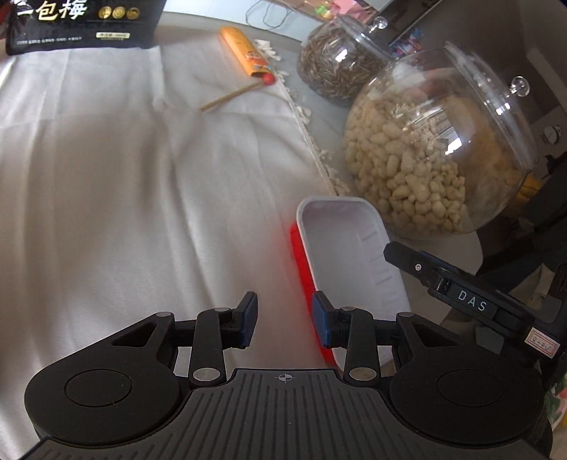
(1) I want to know how far the white rectangular plastic tray at x=349, y=255 is from the spot at x=157, y=115. Answer in a sentence.
Solution: The actual distance between the white rectangular plastic tray at x=349, y=255 and the spot at x=157, y=115 is close to 267 millimeters.
(2) How far does the white rectangular plastic tray at x=349, y=255 lie from the point of view of this shot? Answer in a sentence.
Solution: The distance from the camera to the white rectangular plastic tray at x=349, y=255 is 303 millimeters.
(3) In this picture, how far from the camera is the spot at x=444, y=241? Answer in a sentence.
Solution: From the viewpoint of this photo, the spot at x=444, y=241 is 490 millimeters away.
(4) How far does the camera sit from the spot at x=412, y=198? Answer in a sentence.
Solution: The image puts the spot at x=412, y=198 at a depth of 291 millimeters.
(5) Which one is more in the foreground, the spot at x=204, y=128 or the spot at x=146, y=247? Answer in a sentence.
Solution: Out of the spot at x=204, y=128 and the spot at x=146, y=247, closest to the camera is the spot at x=146, y=247.
(6) Let me know the depth of the white cloth-covered table at x=124, y=197. Answer in a sentence.
Solution: As far as I can tell, the white cloth-covered table at x=124, y=197 is 192 millimeters from the camera.
(7) In this picture, how far from the camera is the spot at x=196, y=194? Answer in a sentence.
Solution: The distance from the camera to the spot at x=196, y=194 is 231 millimeters.
(8) i need the depth for the spot at x=157, y=115
Tell me briefly.
Solution: The depth of the spot at x=157, y=115 is 239 millimeters.
